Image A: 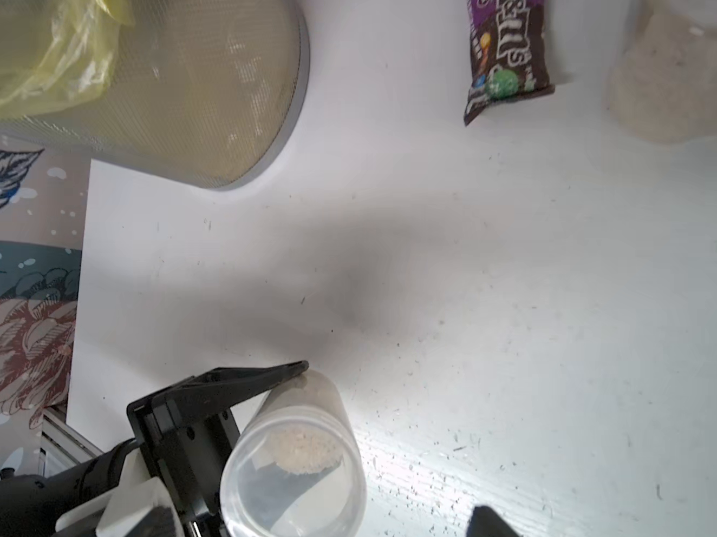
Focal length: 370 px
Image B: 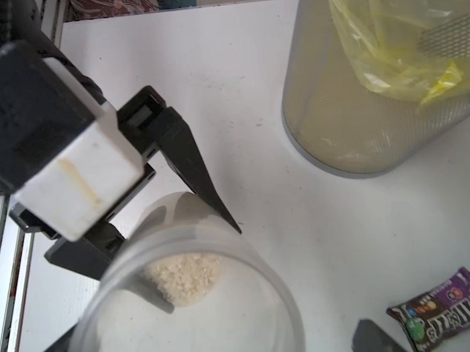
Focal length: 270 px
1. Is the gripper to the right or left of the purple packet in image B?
left
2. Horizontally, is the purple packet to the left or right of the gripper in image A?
right
